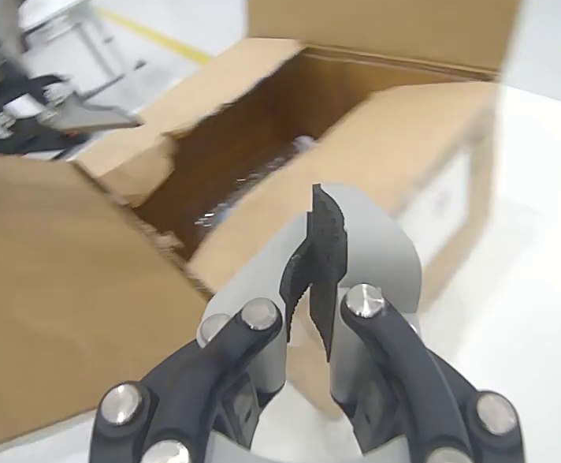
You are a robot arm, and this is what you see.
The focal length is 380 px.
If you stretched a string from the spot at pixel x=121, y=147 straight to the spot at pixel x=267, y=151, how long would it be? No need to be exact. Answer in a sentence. That's roughly 18 cm.
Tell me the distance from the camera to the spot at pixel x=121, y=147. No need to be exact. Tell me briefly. Around 35 cm.
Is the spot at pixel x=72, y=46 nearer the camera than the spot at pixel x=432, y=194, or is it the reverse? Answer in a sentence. It looks like the spot at pixel x=432, y=194 is nearer.
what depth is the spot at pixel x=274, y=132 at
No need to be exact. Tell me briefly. About 47 cm from the camera.
